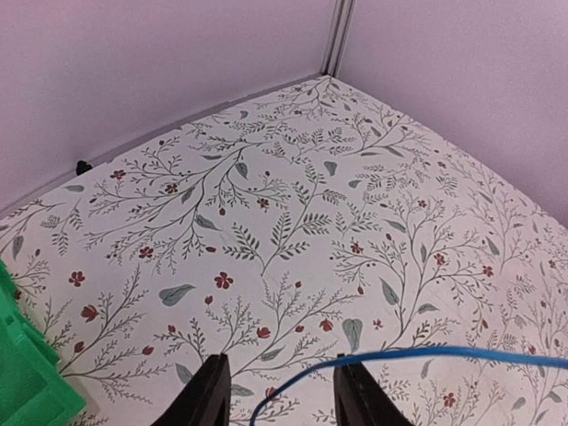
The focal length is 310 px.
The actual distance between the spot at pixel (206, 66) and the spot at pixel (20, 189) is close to 12.8 inches.
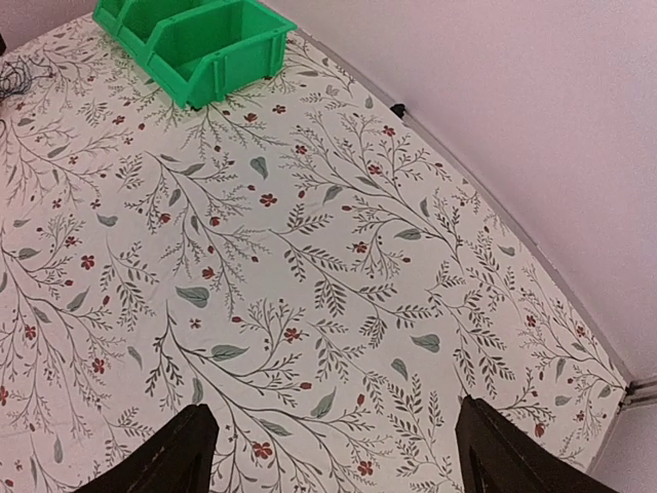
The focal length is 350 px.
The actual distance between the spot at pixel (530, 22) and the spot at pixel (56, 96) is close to 24.7 inches.
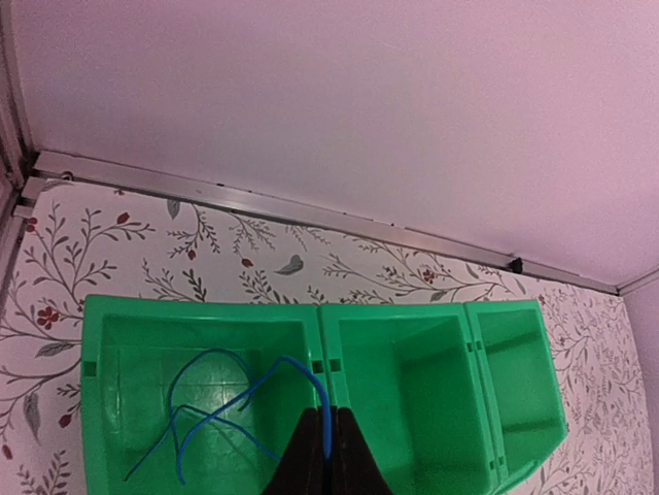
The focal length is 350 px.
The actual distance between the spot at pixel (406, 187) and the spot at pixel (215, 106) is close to 7.5 inches.
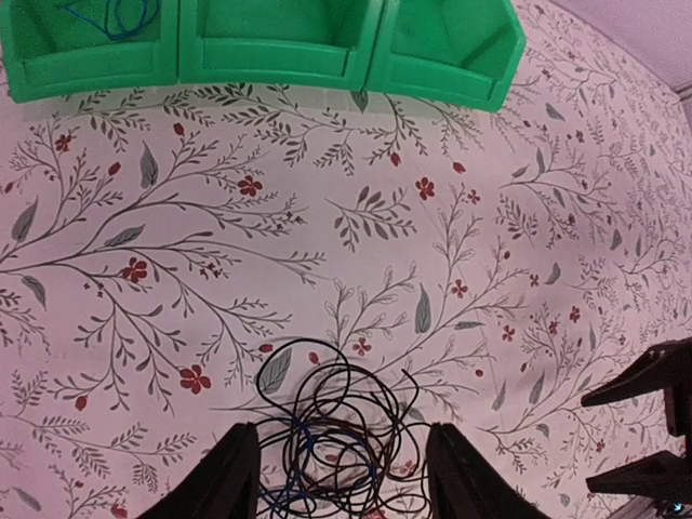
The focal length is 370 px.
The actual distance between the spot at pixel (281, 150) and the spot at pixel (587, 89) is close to 15.9 inches.
